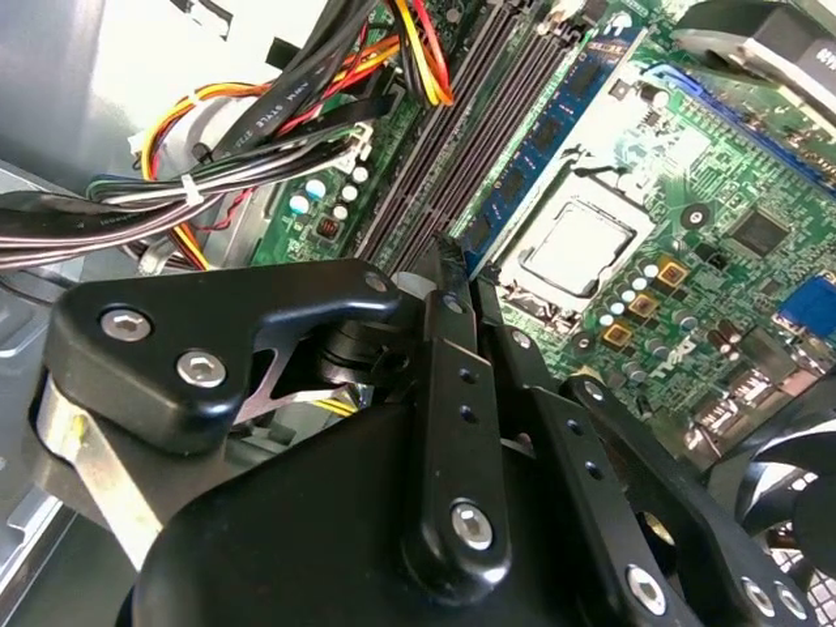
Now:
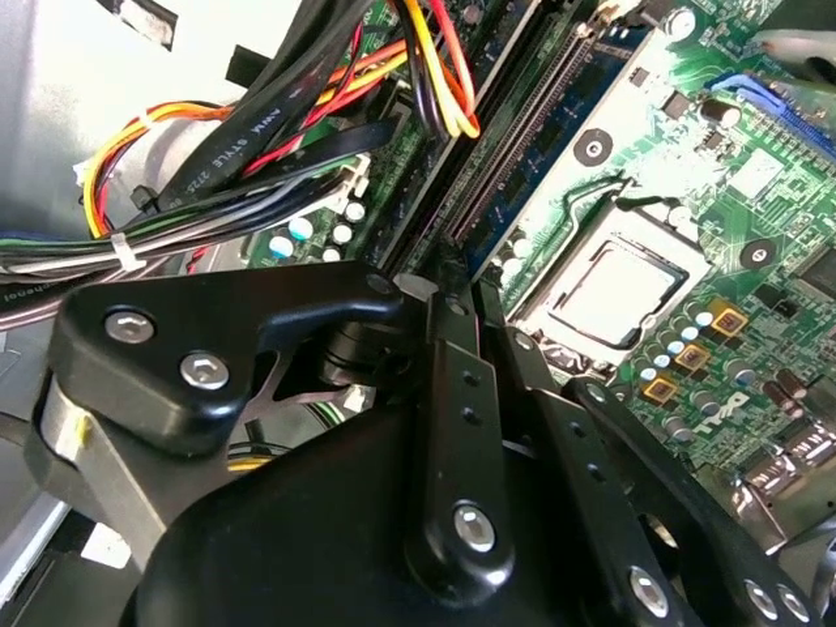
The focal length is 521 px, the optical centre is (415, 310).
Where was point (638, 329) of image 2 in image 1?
[596, 280]
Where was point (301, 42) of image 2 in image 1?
[324, 33]
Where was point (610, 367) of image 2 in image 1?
[575, 315]
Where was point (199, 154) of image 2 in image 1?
[246, 117]
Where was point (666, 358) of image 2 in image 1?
[621, 306]
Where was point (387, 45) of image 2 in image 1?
[386, 37]
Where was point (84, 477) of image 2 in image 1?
on the gripper
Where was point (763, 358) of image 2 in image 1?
[706, 309]
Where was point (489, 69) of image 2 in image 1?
[465, 57]
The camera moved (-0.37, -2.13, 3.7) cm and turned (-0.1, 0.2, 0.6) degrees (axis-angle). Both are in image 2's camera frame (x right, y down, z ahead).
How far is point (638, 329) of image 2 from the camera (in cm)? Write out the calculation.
In image 1: (596, 280)
Lens distortion: small
Corrected for the turn = (596, 280) rotated by (0.1, -0.2, -0.6) degrees = (594, 277)
Parallax in y = 277 - 329 = -52 px
Pixels from centre = 277 - 310 = -33 px
Depth = (focal length * move down - pixels from centre * move ahead) / parallax = (521 * (-2.13) - (-33) * 3.7) / (-52) = (-1109.73 - (-122.1)) / (-52) = -987.63 / (-52) = 19.0 cm
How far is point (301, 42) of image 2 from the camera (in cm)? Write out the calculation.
In image 1: (324, 33)
Lens distortion: small
Corrected for the turn = (324, 33) rotated by (0.1, -0.2, -0.6) degrees = (319, 33)
Parallax in x = 319 - 301 = 18 px
Pixels from centre = 319 - 415 = -96 px
Depth = (focal length * move right - pixels from centre * move ahead) / parallax = (521 * (-0.37) - (-96) * 3.7) / 18 = (-192.77 - (-355.2)) / 18 = 162.43 / 18 = 9.0 cm
